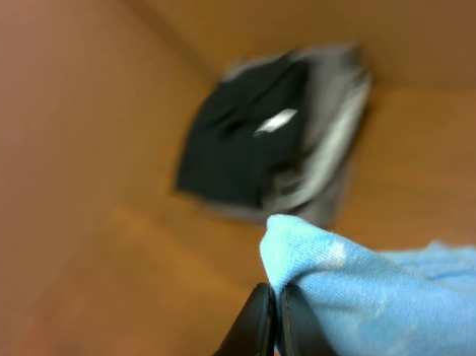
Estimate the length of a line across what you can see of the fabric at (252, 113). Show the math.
Real size ≈ 21.0 cm
Edge pixels: (228, 202), (266, 63)
Size in pixels = √((266 − 228)² + (202 − 63)²) = 144 px
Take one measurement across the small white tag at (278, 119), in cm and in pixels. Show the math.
Real size ≈ 6.4 cm
Edge pixels: (254, 135), (295, 109)
Size in pixels = √((295 − 254)² + (135 − 109)²) = 49 px
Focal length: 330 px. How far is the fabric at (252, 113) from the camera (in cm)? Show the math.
Distance = focal length × real size / size in pixels = 330 × 21.0 / 144 = 48.1 cm
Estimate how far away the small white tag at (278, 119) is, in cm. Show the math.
Distance = focal length × real size / size in pixels = 330 × 6.4 / 49 = 43.1 cm
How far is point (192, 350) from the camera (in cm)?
42.6
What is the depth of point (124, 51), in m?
0.685
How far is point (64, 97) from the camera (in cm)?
63.9
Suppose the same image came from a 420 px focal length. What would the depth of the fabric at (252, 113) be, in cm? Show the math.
Distance = focal length × real size / size in pixels = 420 × 21.0 / 144 = 61.2 cm
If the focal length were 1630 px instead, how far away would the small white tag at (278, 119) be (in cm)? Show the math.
Distance = focal length × real size / size in pixels = 1630 × 6.4 / 49 = 212.9 cm
